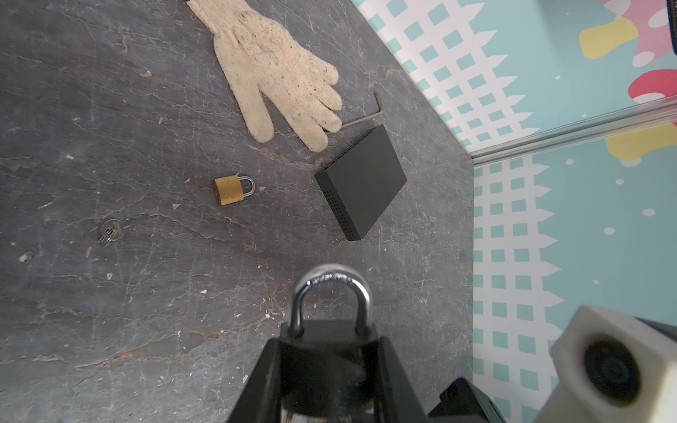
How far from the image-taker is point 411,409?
0.07 m

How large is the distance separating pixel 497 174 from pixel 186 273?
2.645ft

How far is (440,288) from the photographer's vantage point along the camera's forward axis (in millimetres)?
555

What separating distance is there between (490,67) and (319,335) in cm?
67.4

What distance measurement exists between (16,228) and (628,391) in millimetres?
318

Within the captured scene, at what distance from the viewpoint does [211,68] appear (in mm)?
271

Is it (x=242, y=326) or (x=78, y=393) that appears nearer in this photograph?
(x=78, y=393)

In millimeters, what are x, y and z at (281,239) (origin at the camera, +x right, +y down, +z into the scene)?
(-66, 29, 307)

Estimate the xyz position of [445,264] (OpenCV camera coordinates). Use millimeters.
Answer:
(221, 102, 583)

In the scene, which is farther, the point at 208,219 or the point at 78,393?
the point at 208,219

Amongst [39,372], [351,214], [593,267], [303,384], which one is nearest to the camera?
[303,384]

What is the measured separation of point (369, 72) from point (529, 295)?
562 millimetres

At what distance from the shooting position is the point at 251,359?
0.876 feet

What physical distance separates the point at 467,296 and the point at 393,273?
28.9 centimetres

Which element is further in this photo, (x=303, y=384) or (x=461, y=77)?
(x=461, y=77)

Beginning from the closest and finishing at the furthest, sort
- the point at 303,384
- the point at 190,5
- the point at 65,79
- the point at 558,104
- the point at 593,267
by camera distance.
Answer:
the point at 303,384
the point at 65,79
the point at 190,5
the point at 593,267
the point at 558,104

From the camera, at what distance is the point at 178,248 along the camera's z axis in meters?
0.23

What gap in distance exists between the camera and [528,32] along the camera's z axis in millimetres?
510

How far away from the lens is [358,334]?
0.292ft

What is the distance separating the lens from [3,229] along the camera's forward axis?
16.3cm

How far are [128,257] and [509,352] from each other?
71.3cm

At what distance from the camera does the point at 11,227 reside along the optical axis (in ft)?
0.54

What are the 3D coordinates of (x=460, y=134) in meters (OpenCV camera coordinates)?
(0.336, -0.201, 0.770)
